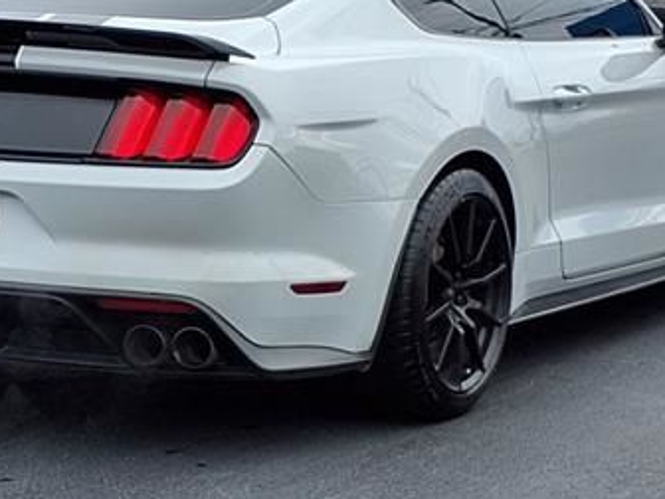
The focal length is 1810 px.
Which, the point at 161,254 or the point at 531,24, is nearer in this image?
the point at 161,254

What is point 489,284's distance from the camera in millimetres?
5530

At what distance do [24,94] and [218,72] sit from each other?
57 centimetres

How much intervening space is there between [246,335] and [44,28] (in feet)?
3.24

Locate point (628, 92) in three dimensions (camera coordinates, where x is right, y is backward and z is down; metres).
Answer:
(1.02, -6.31, -0.54)

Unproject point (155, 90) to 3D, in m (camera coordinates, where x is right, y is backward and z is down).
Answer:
(-0.47, -4.76, -0.42)

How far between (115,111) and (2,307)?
60 centimetres

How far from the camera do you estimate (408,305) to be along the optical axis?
16.8 feet

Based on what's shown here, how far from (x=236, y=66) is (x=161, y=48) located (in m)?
0.20

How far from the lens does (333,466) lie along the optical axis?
4.97m

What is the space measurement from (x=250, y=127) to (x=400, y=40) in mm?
828

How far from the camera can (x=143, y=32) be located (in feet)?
15.6

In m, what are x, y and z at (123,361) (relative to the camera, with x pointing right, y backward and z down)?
(-0.55, -4.81, 0.30)

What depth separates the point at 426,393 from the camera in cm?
526

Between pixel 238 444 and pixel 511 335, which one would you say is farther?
pixel 511 335

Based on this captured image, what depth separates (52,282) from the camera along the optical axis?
4.74 metres

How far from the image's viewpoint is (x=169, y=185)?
467 cm

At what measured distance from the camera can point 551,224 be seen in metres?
5.90

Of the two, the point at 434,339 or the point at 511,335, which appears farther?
the point at 511,335

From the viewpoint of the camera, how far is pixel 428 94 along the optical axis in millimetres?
5252

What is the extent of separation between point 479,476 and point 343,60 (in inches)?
47.1
